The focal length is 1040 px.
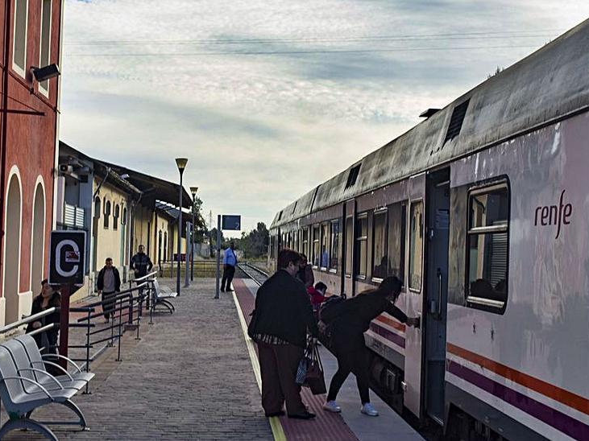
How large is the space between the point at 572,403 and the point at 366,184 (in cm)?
849

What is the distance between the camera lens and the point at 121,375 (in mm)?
13452

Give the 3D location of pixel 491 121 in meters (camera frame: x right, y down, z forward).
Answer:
(1.43, -0.72, 7.66)

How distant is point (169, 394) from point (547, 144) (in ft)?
22.3

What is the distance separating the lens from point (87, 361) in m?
12.4

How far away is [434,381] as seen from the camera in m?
9.70

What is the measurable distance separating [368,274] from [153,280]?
11.5 metres

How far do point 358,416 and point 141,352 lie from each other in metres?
6.48

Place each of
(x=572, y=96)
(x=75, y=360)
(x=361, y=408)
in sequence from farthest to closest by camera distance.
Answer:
(x=75, y=360), (x=361, y=408), (x=572, y=96)

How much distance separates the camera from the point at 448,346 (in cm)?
848

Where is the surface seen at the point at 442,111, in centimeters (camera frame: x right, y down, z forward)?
(138, -102, 977)

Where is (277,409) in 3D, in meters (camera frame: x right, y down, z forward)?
(-0.17, 1.89, 10.38)

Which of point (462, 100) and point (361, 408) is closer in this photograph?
point (462, 100)

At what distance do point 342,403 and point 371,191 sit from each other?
3106 millimetres

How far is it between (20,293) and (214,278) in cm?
3456

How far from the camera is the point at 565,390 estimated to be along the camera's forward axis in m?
5.77

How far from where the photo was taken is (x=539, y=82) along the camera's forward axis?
21.9 feet

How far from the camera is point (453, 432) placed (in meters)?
8.79

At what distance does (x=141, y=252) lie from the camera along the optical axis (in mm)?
26299

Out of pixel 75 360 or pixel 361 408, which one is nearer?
pixel 361 408

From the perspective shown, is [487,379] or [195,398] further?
[195,398]

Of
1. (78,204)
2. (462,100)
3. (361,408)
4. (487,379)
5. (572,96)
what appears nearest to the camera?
(572,96)

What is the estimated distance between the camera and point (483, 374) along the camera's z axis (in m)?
7.40
